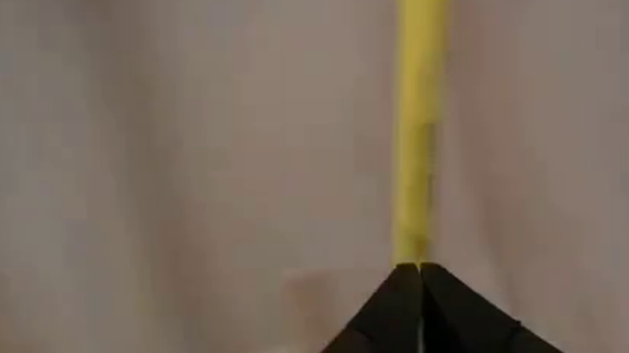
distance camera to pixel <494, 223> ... 18.5 cm
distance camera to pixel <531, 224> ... 18.3 cm
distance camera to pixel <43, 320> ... 21.4 cm
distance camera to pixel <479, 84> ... 18.4 cm
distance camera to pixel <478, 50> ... 18.4 cm
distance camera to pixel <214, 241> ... 20.2 cm
